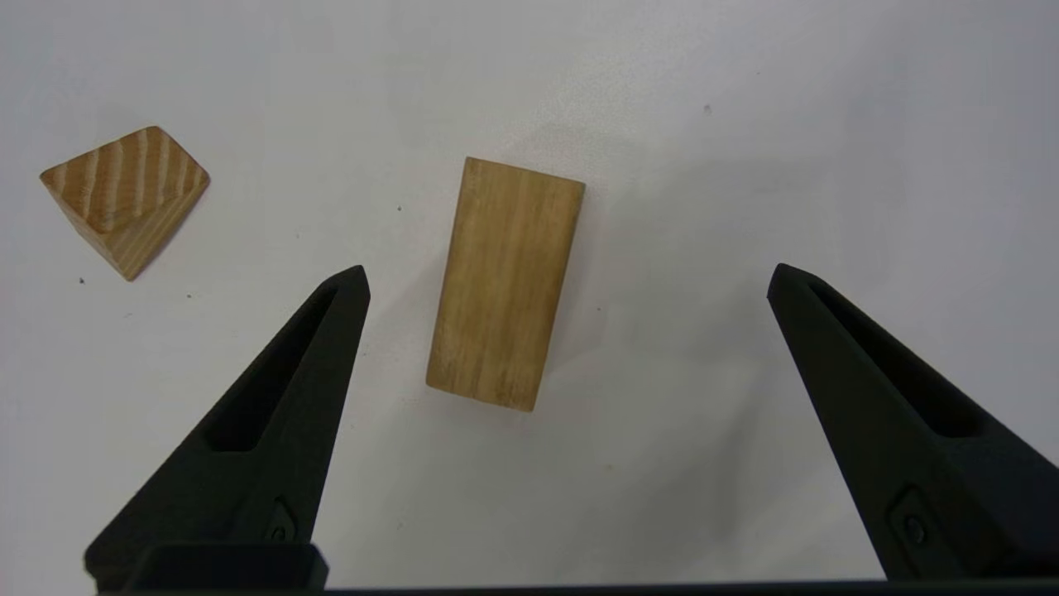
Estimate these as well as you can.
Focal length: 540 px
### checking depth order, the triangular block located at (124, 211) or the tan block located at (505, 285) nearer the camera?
The tan block, I think.

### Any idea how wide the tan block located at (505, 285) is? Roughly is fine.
About 3 cm, judging by the image.

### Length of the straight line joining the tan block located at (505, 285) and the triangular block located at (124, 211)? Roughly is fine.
I get 11 cm.

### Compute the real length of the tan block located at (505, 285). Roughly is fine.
I'd guess 6 cm.

